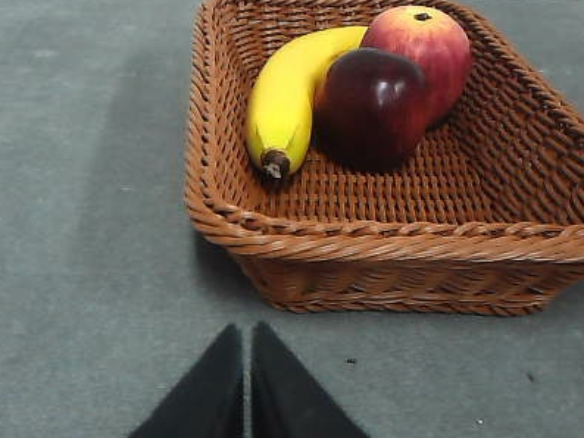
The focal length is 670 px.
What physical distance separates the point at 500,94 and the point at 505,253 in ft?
0.558

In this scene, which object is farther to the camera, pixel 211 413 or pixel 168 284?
pixel 168 284

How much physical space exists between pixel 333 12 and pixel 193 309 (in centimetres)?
27.6

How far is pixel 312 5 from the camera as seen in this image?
482mm

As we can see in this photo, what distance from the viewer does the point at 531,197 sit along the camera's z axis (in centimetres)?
34.6

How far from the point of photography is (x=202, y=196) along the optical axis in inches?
10.54

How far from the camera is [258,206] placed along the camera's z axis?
350 millimetres

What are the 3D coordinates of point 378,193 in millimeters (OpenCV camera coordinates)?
(48, -15, 376)

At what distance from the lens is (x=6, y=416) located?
0.805 feet

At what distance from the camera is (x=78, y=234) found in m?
0.335

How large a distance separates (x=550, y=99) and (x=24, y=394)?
0.287m

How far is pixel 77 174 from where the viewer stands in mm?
381

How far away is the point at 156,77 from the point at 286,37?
10.3 centimetres

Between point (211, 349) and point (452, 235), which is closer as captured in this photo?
point (211, 349)

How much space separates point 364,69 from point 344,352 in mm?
157

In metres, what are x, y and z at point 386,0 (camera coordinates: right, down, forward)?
(0.068, -0.159, 0.483)

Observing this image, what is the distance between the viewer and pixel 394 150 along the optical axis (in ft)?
1.223

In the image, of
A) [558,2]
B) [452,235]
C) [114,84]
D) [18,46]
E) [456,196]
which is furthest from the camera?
[558,2]

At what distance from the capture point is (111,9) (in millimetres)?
616

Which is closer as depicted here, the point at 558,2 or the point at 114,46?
the point at 114,46

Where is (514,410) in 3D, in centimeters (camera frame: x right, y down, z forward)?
(8.6, 7.4, 27.2)

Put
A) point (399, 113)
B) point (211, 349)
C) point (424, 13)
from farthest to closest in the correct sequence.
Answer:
point (424, 13) → point (399, 113) → point (211, 349)

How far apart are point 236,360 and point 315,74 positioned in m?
0.313
